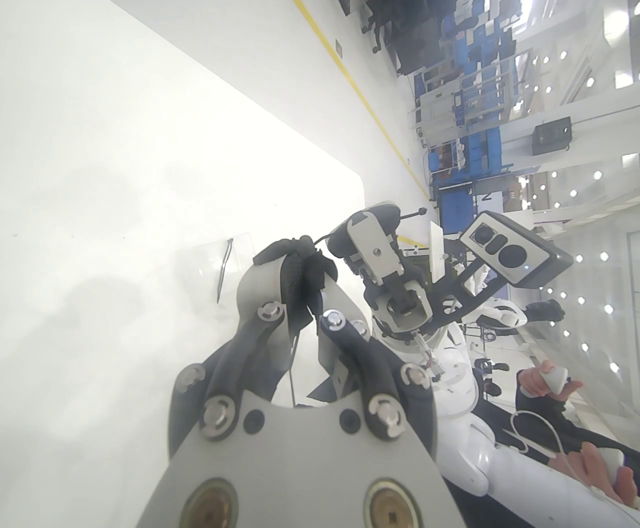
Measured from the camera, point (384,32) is 3.24 meters away.
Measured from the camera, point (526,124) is 5.19 meters away.
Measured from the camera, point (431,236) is 2.13 meters away.
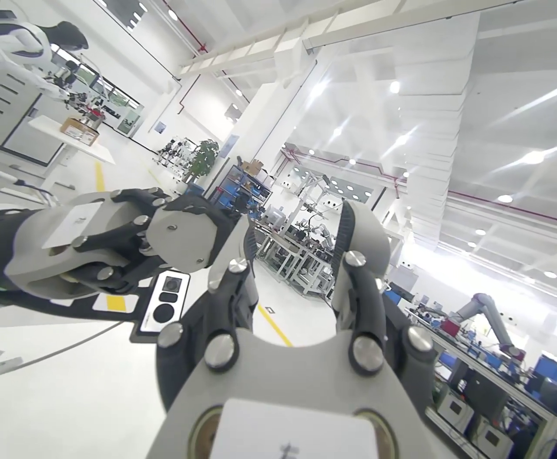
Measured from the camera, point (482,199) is 11.26 meters away.
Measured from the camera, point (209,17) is 8.27 meters away.
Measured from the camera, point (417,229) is 13.15 meters away.
